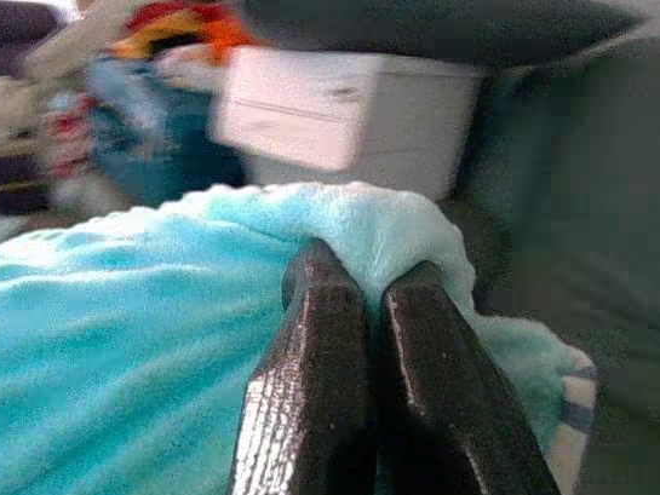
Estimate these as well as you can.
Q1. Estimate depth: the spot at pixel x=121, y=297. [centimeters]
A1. Depth: 10.4 centimeters.

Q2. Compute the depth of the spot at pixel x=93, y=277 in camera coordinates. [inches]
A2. Close to 4.3 inches.

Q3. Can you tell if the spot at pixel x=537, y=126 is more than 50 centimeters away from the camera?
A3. yes

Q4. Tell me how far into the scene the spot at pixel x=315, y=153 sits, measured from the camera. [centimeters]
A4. It's 82.9 centimeters away.

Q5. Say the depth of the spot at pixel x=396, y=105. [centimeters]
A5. 82.7 centimeters, roughly.

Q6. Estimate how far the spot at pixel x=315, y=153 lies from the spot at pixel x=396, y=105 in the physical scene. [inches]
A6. That's roughly 6.3 inches.

